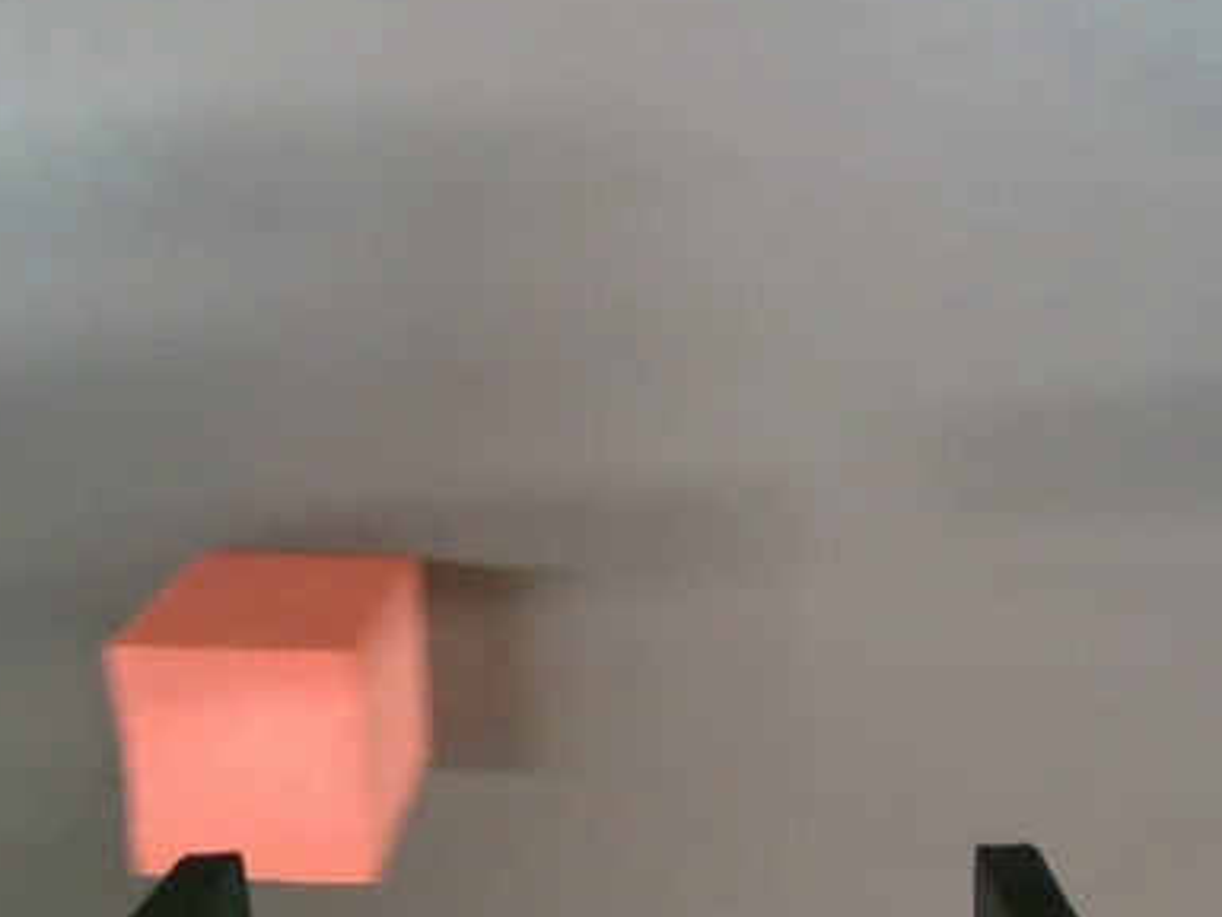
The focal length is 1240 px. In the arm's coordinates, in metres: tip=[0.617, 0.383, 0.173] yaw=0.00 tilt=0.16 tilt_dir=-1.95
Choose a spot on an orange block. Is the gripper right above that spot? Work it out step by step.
Orange block: pixel (268, 717)
Spot straight below the gripper: (687, 466)
Offset right in the picture ≈ -0.090 m
Offset up in the picture ≈ -0.035 m
Picture right, in the arm's axes = (cos(yaw), sin(yaw)) = (cos(0.00), sin(0.00)) = (1.000, 0.000)
Picture up, in the arm's axes = (-sin(yaw), cos(yaw)) = (0.000, 1.000)
Move = offset right * picture right + offset up * picture up = -0.090 * (1.000, 0.000) + (-0.035) * (0.000, 1.000) = (-0.090, -0.035) m
Target = tip + move = (0.617, 0.383) + (-0.090, -0.035) = (0.527, 0.348) m
Distance to move = sqrt((-0.090)^2 + (-0.035)^2) = 0.097 m
Lined up (within 0.02 m)? 0.097 >= 0.02, so no
